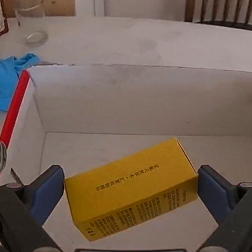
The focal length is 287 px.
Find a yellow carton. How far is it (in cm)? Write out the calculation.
Location: (133, 191)
Opposite edges: (70, 213), (193, 166)
Size in the image = √((193 - 70)² + (213 - 166)²) = 132 px
True size ≈ 6.1 cm
Depth = focal length × true size / size in the image = 287 × 6.1 / 132 = 13.3 cm
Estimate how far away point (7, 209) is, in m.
0.079
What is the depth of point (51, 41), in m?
0.490
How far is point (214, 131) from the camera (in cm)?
35.1
